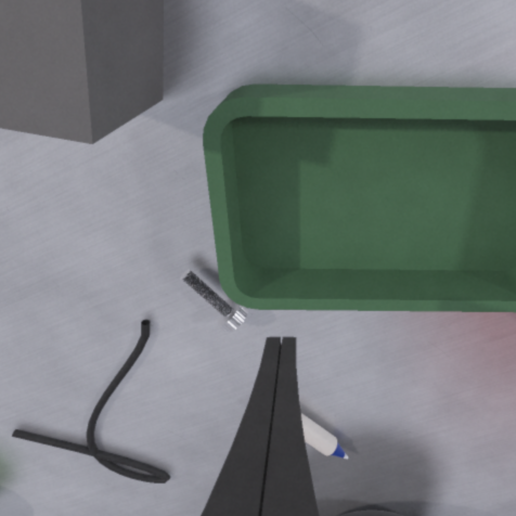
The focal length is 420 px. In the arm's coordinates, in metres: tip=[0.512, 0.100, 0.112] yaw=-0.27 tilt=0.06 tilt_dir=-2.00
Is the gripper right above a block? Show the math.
Block: pixel (44, 40)
Spot straight below the gripper: (294, 221)
Error right in the picture ≈ -0.068 m
Error up in the picture ≈ 0.095 m
Picture right, in the arm's axes = (cos(yaw), sin(yaw)) = (cos(-0.27), sin(-0.27)) = (0.964, -0.267)
Picture up, in the arm's axes = (-sin(yaw), cos(yaw)) = (0.267, 0.964)
Move = error right × picture right + error up × picture up = -0.068 × (0.964, -0.267) + 0.095 × (0.267, 0.964) = (-0.040, 0.110) m
Goal = tip + move = (0.512, 0.100) + (-0.040, 0.110) = (0.472, 0.210) m
Distance to move = √((-0.040)² + 0.110²) = 0.117 m
Lined up (within 0.02 m)? 0.117 ≥ 0.02, so no
